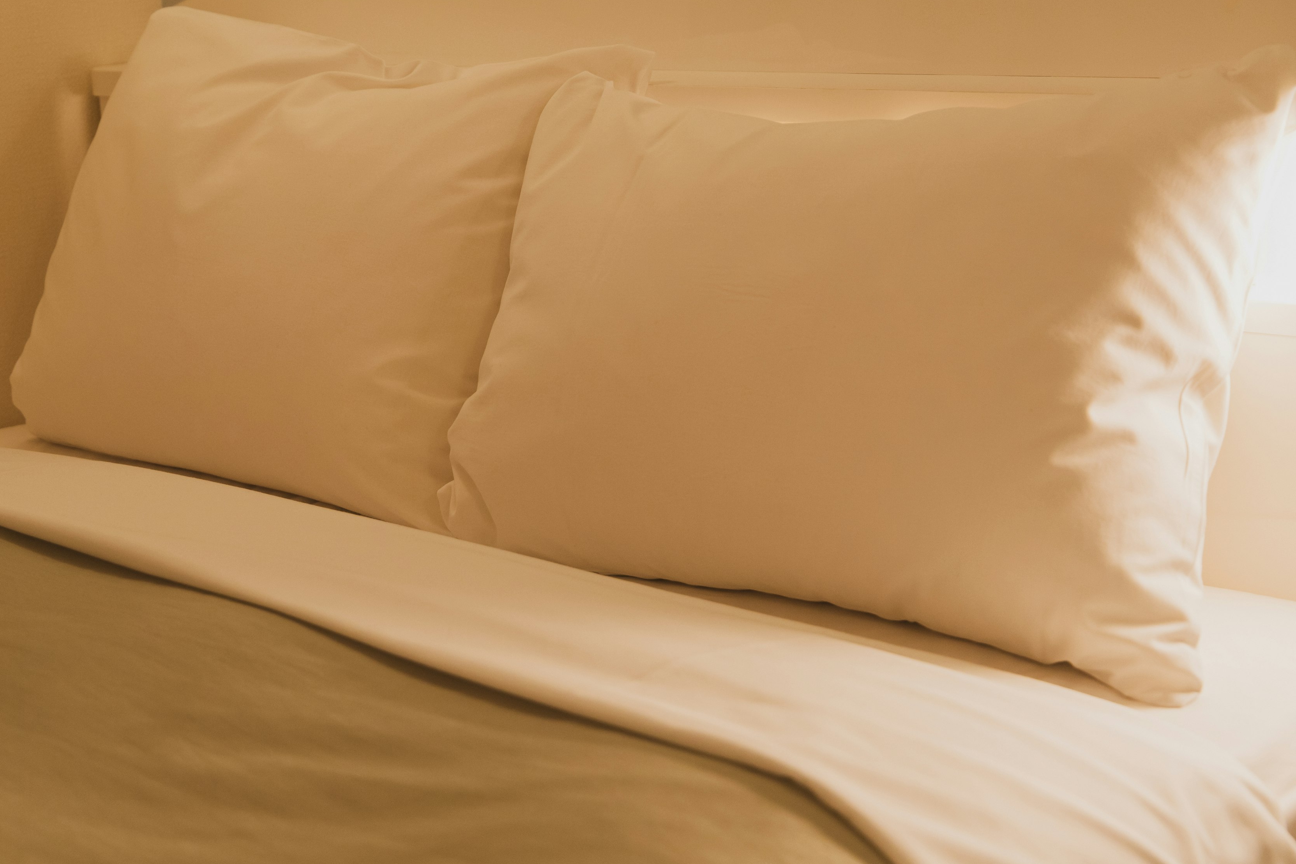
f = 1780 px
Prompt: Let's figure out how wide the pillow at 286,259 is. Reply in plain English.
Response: The estimated width of the pillow at 286,259 is 0.70 metres.

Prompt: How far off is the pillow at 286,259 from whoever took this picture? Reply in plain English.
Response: From where the picture was taken, the pillow at 286,259 is about 1.78 metres away.

